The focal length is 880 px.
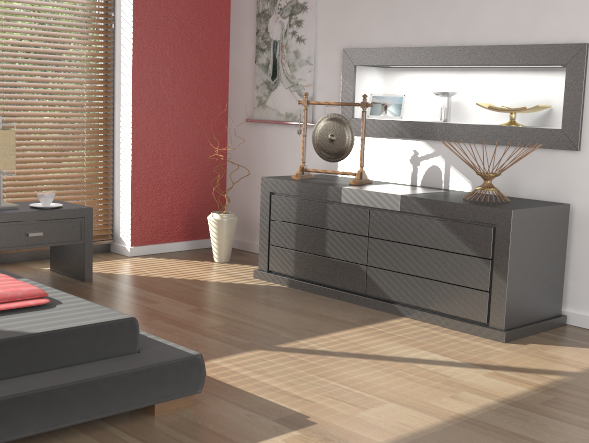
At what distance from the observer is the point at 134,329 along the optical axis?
2982 mm

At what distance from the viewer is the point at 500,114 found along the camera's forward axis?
4.89 meters

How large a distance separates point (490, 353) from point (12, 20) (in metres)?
3.37

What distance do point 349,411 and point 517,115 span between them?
2384 millimetres

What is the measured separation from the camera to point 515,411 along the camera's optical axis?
3.10 metres

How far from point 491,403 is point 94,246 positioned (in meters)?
3.39

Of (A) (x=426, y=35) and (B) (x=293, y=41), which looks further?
(B) (x=293, y=41)

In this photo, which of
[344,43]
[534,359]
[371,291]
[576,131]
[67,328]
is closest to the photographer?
[67,328]

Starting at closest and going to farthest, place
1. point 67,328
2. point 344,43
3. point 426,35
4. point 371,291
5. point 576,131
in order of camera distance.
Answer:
point 67,328
point 576,131
point 371,291
point 426,35
point 344,43

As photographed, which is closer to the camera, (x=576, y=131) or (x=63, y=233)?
(x=576, y=131)

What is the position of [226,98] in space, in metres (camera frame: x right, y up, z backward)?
(-0.47, 0.86, -6.18)

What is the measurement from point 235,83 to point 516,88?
6.90 ft

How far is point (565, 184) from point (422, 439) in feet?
6.58

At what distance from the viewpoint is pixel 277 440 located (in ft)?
9.05

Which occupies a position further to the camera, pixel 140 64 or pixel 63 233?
pixel 140 64

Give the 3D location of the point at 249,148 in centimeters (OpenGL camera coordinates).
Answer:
(-31, 50, -607)

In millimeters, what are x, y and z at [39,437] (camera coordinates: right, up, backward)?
(-785, -664, -2716)

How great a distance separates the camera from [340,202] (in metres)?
4.73

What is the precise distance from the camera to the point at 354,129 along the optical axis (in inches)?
210

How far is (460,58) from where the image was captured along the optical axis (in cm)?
473

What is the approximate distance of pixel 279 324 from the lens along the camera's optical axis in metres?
4.18

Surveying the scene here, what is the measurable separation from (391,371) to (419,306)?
0.90 meters

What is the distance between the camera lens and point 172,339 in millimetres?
3860
